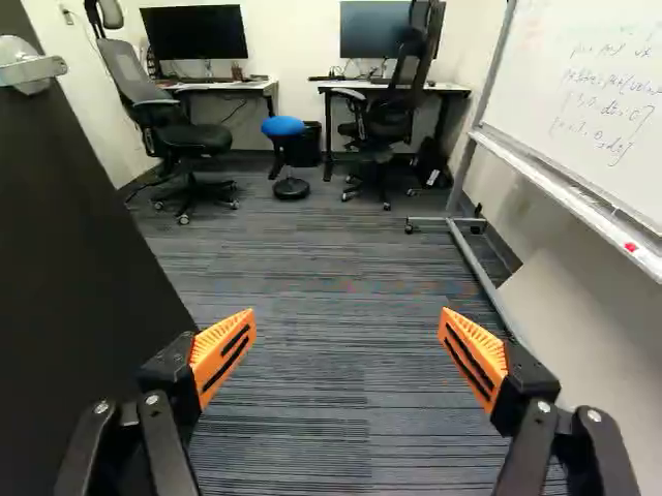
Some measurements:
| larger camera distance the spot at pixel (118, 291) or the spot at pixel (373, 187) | spot at pixel (373, 187) |
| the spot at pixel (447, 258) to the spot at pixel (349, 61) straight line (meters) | 2.0 |
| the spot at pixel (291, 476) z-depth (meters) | 0.7 |
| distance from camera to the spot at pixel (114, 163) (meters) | 2.1 |
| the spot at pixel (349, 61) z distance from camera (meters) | 2.2 |
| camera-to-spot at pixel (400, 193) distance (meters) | 2.3 |
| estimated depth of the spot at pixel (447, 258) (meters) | 1.6 |
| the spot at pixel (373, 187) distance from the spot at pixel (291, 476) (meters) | 2.1 |
